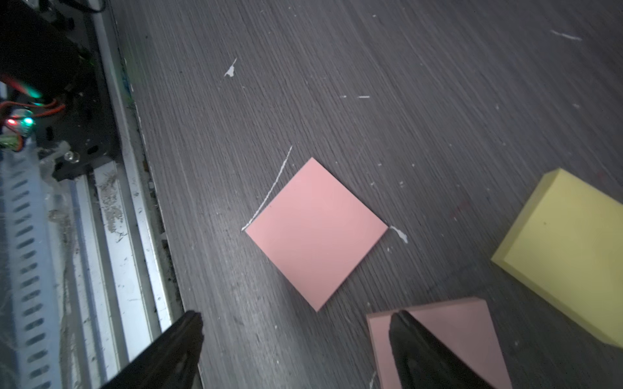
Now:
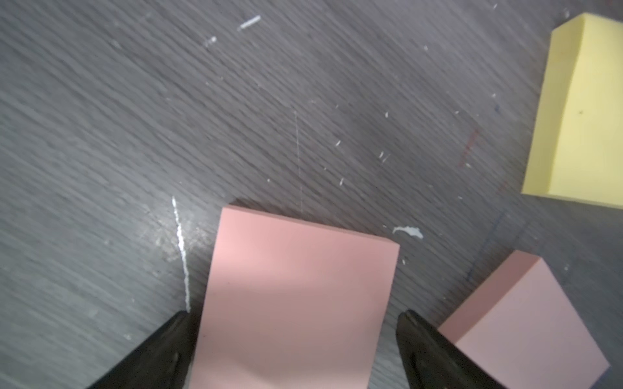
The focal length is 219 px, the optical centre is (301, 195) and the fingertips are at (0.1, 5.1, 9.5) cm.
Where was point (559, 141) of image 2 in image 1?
[522, 231]
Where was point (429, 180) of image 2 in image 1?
[425, 212]
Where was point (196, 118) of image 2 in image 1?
[320, 121]
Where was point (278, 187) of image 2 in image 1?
[339, 167]
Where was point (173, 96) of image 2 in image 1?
[316, 109]
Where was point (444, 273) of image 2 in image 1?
[412, 275]
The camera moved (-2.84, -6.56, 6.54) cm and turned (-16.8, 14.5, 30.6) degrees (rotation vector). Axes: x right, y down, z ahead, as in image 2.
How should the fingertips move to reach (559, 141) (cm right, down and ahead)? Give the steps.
Same point in image 1: (522, 231)
Lens distortion: small
Corrected for the turn = (522, 231) rotated by (16.8, -14.5, -30.6) degrees = (417, 78)
Parallax in x = 417 − 559 = -142 px
Pixels from centre = 417 − 301 = 116 px
Depth = (focal length × move right − pixels from centre × move ahead) ÷ parallax = (219 × (-2.84) − 116 × 6.54) ÷ (-142) = (-621.96 − 758.64) ÷ (-142) = -1380.6 ÷ (-142) = 9.7 cm
Right of the camera ≈ 11.6 cm
Down from the camera ≈ -2.3 cm
Offset = (right, down, depth) − fingertips = (11.6, -2.3, 9.7) − (0.1, 5.1, 9.5) = (11.5, -7.4, 0.2) cm
Between the fingers? no
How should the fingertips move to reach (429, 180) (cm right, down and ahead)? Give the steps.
Same point in image 1: (425, 212)
Lens distortion: small
Corrected for the turn = (425, 212) rotated by (16.8, -14.5, -30.6) degrees = (342, 102)
Parallax in x = 342 − 429 = -87 px
Pixels from centre = 342 − 301 = 41 px
Depth = (focal length × move right − pixels from centre × move ahead) ÷ parallax = (219 × (-2.84) − 41 × 6.54) ÷ (-87) = (-621.96 − 268.14) ÷ (-87) = -890.1 ÷ (-87) = 10.2 cm
Right of the camera = (x − centre x) × depth ÷ focal length = (429 − 301) × 10.2 ÷ 219 = 6.0 cm
Down from the camera = (y − centre y) × depth ÷ focal length = (180 − 195) × 10.2 ÷ 219 = -0.7 cm
Offset = (right, down, depth) − fingertips = (6.0, -0.7, 10.2) − (0.1, 5.1, 9.5) = (5.9, -5.8, 0.7) cm
Between the fingers? no
